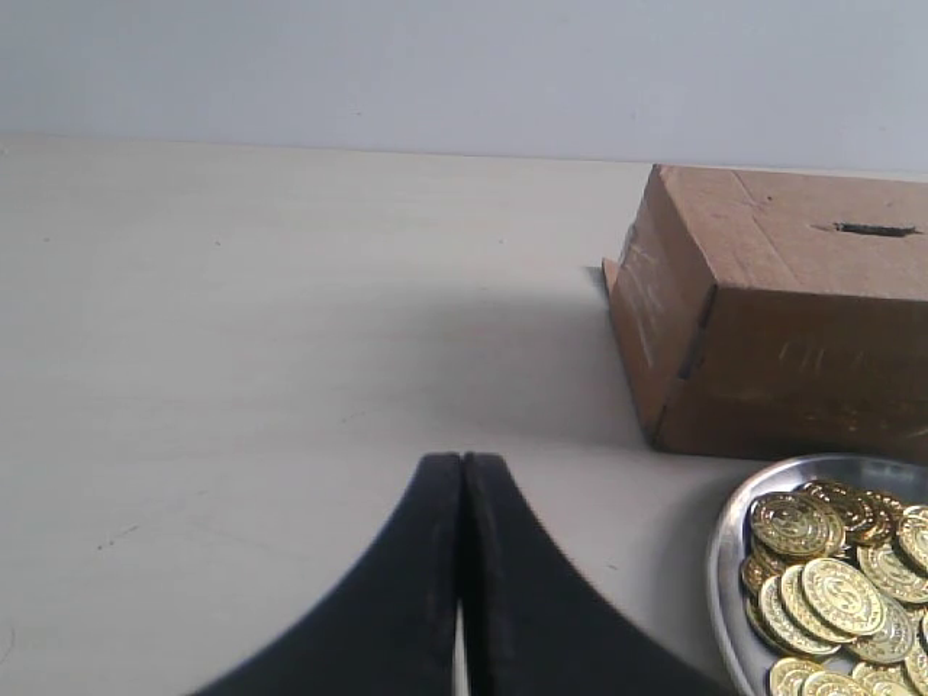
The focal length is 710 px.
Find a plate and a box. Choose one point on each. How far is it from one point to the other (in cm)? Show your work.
Plate: pixel (748, 659), depth ~ 27.6 cm
Box: pixel (769, 293), depth ~ 31.1 cm
Offset across the image ~ 14.3 cm
Depth offset = 31.1 - 27.6 = 3.5 cm
Straight-line distance = sqrt(offset across the image**2 + depth offset**2) = sqrt(14.3**2 + 3.5**2) = 14.7 cm
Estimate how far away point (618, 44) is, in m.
0.624
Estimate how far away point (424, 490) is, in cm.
10.0
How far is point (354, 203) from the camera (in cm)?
57.2
